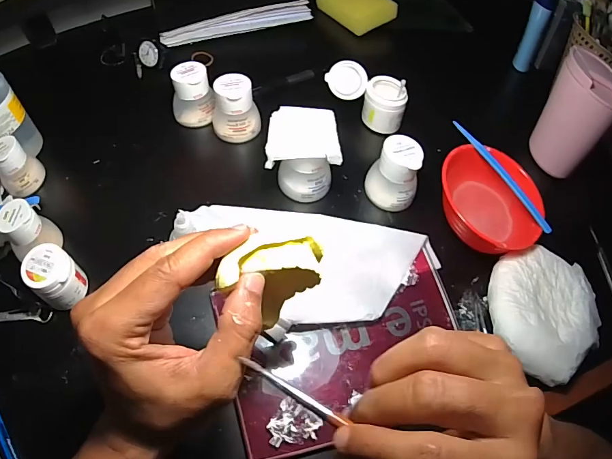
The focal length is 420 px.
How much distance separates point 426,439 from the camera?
0.451 ft

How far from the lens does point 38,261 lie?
0.946 ft

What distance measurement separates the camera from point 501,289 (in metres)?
0.34

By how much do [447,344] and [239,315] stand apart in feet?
0.32

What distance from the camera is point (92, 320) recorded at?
167mm

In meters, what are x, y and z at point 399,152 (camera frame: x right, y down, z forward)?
(0.085, -0.068, 0.361)

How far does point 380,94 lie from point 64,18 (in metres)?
0.50

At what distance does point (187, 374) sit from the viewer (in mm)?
185

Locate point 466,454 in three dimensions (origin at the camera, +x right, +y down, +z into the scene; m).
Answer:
(0.066, 0.078, 0.133)

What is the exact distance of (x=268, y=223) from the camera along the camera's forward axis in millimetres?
369

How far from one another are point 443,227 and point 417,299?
0.271ft

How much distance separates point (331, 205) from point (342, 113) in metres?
0.12

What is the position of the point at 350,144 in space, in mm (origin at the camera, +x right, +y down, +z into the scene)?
(52, -93, 455)

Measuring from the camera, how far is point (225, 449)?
0.923ft

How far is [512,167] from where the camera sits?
14.98 inches

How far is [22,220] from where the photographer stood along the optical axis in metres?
0.30

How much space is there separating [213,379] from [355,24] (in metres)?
0.53
